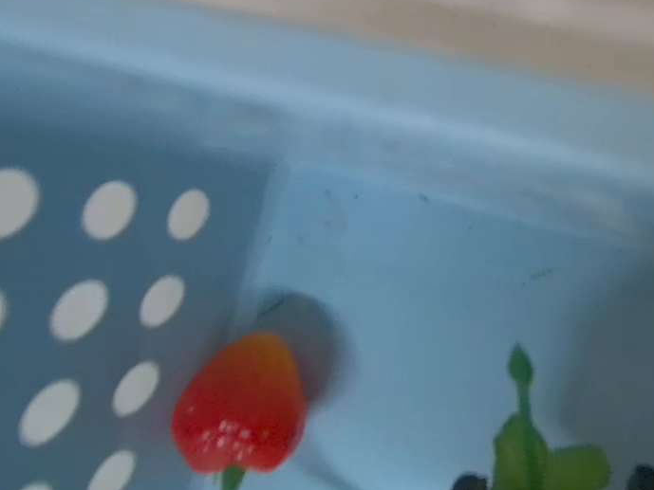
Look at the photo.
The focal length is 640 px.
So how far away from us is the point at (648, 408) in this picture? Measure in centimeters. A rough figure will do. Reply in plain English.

Along the camera's viewing axis, the point at (648, 408) is 11 cm out.

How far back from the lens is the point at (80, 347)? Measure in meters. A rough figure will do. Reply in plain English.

Seen from the camera, the point at (80, 347) lies at a depth of 0.12 m.

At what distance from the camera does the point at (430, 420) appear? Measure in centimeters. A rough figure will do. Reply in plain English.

From the viewpoint of this photo, the point at (430, 420) is 13 cm away.

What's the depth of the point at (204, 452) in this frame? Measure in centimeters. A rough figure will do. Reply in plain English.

Seen from the camera, the point at (204, 452) lies at a depth of 13 cm.

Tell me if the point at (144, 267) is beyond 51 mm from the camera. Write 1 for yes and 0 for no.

1

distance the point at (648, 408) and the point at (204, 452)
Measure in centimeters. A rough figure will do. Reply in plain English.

In the real scene, the point at (648, 408) and the point at (204, 452) are separated by 8 cm, point to point.

